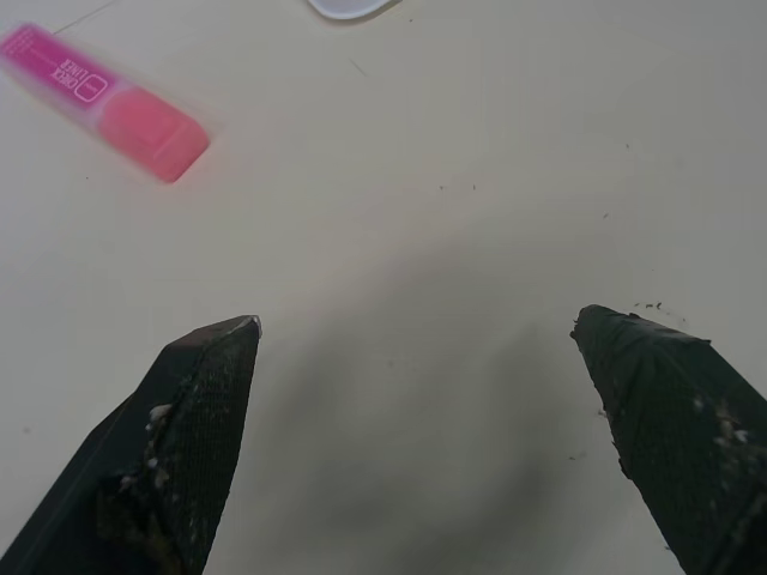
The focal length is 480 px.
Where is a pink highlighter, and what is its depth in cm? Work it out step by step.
Position in the image: (150, 131)
Opposite edges: (83, 125), (117, 74)
Size in pixels = √((117 − 83)² + (125 − 74)²) = 61 px
Real size ≈ 2.3 cm
Distance from the camera = focal length × real size / size in pixels = 480 × 2.3 / 61 = 18.1 cm
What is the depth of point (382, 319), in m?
0.151
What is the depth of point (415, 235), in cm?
16.1
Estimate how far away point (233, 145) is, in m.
0.186
